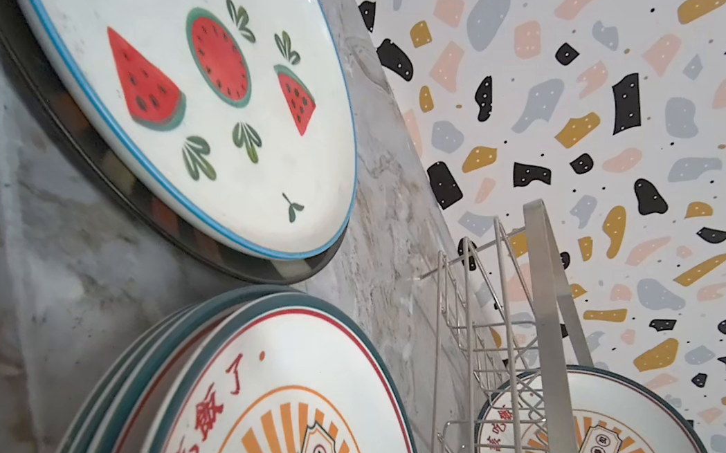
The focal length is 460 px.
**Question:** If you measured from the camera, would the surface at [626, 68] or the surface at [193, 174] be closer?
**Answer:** the surface at [193, 174]

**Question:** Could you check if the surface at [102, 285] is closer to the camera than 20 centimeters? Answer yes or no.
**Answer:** yes

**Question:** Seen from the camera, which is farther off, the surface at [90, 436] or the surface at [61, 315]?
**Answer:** the surface at [61, 315]

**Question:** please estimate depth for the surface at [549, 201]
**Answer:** 60 centimeters

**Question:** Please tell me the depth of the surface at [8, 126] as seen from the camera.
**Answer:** 14 centimeters

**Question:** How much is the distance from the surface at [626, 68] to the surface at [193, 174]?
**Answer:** 49 centimeters

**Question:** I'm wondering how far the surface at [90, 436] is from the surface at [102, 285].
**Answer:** 6 centimeters

